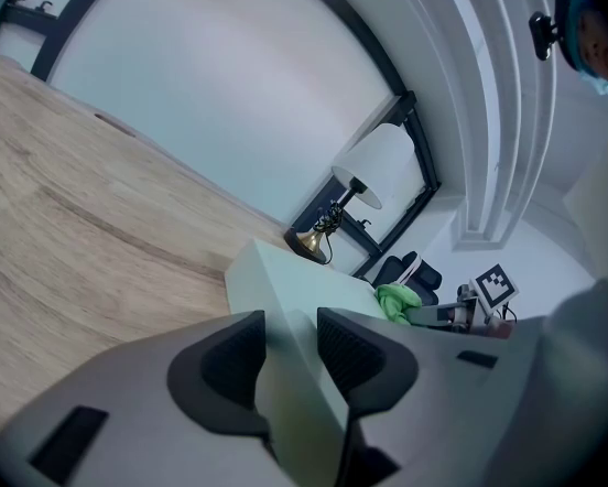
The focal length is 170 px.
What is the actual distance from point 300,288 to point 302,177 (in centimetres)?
81.6

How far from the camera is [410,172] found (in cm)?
109.4

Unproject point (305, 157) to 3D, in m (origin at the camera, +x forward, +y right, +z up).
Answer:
(0.786, 0.014, 0.442)

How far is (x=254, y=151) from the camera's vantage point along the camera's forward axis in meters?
0.675

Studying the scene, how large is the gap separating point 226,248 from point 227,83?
28.53 inches

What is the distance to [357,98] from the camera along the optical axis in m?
0.686

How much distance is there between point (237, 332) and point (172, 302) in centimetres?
7.2

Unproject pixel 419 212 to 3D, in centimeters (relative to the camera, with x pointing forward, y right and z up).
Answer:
(133.7, 103.8, 26.6)

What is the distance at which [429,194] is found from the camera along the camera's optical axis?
4.177ft

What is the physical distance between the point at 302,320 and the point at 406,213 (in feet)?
5.221

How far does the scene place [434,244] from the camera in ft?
3.957

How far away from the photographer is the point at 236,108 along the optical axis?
0.531 m

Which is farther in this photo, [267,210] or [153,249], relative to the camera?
[267,210]

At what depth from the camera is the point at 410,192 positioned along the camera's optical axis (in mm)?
1226

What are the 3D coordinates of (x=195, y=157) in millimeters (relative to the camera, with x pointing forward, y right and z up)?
(578, -468, 374)

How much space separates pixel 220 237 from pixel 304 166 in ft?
2.397

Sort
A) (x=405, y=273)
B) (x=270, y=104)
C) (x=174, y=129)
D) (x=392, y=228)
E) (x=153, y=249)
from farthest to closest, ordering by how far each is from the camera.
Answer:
(x=392, y=228) > (x=405, y=273) > (x=270, y=104) > (x=174, y=129) > (x=153, y=249)

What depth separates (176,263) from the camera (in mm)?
126

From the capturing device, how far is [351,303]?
16.3 centimetres

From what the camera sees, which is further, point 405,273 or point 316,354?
point 405,273

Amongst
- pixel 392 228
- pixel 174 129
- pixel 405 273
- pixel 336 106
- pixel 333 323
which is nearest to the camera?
pixel 333 323

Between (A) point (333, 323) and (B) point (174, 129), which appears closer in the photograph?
(A) point (333, 323)

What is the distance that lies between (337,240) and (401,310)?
3.145ft
